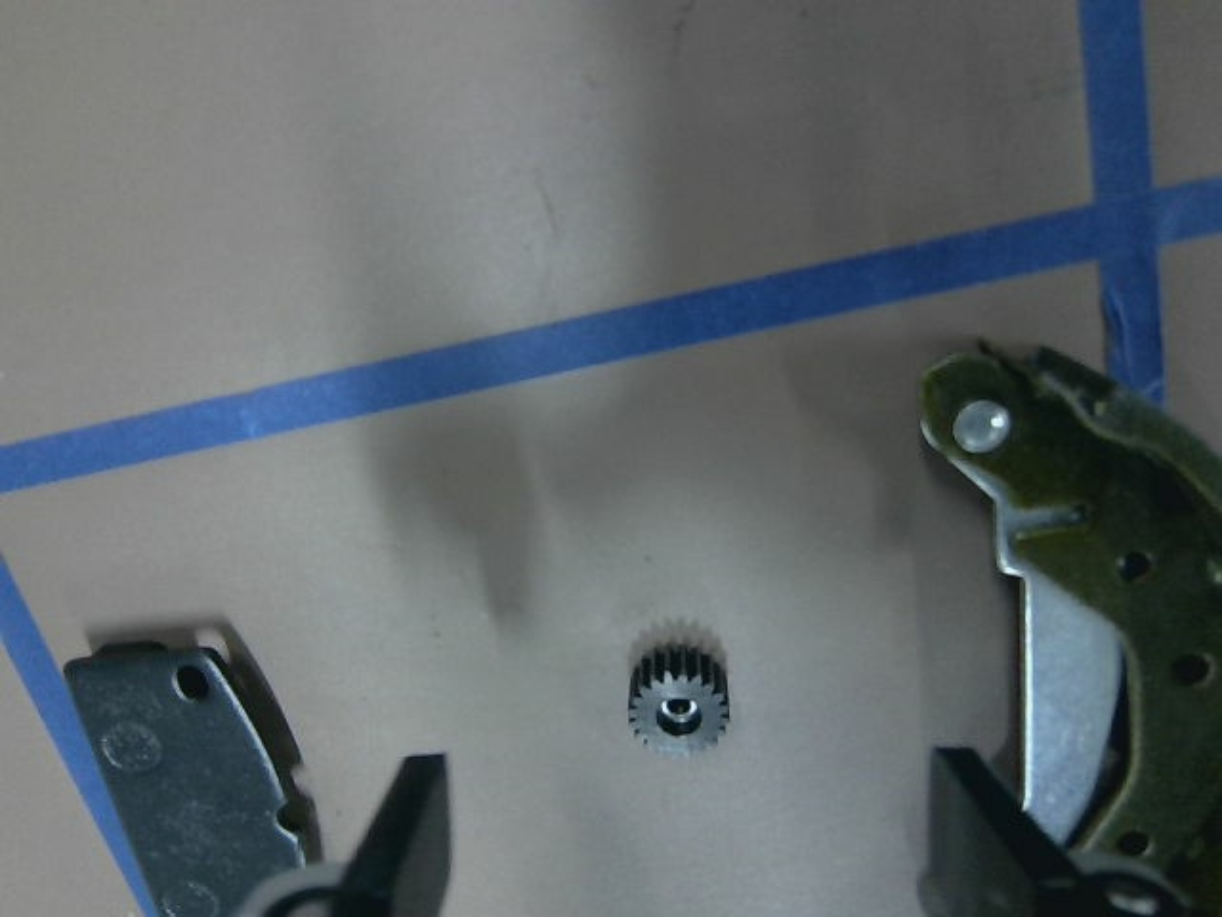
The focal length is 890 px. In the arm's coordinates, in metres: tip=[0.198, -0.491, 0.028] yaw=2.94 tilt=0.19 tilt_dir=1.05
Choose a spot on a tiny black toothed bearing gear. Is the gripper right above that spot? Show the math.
Tiny black toothed bearing gear: pixel (676, 696)
Where the gripper would land: (683, 699)
Gap right in the picture: about -0.001 m
Gap up in the picture: about 0.001 m
Picture right, in the arm's axes = (cos(yaw), sin(yaw)) = (cos(2.94), sin(2.94)) = (-0.980, 0.200)
Picture up, in the arm's axes = (-sin(yaw), cos(yaw)) = (-0.200, -0.980)
Move = gap right * picture right + gap up * picture up = -0.001 * (-0.980, 0.200) + 0.001 * (-0.200, -0.980) = (0.001, -0.001) m
Goal = tip + move = (0.198, -0.491) + (0.001, -0.001) = (0.199, -0.492) m
Distance to move = sqrt(0.001^2 + (-0.001)^2) = 0.001 m
Lined up (within 0.02 m)? 0.001 < 0.02, so yes
